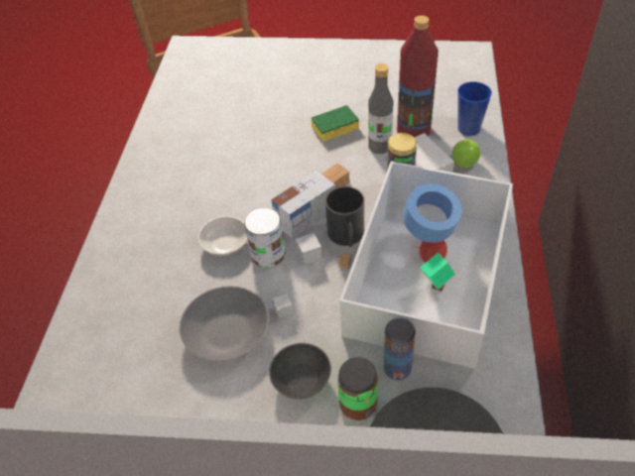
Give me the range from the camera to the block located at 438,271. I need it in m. approx. 1.26m
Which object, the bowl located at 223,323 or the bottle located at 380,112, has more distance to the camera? the bottle
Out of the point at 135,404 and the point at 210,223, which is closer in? the point at 135,404
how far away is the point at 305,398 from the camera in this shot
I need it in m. approx. 1.16m
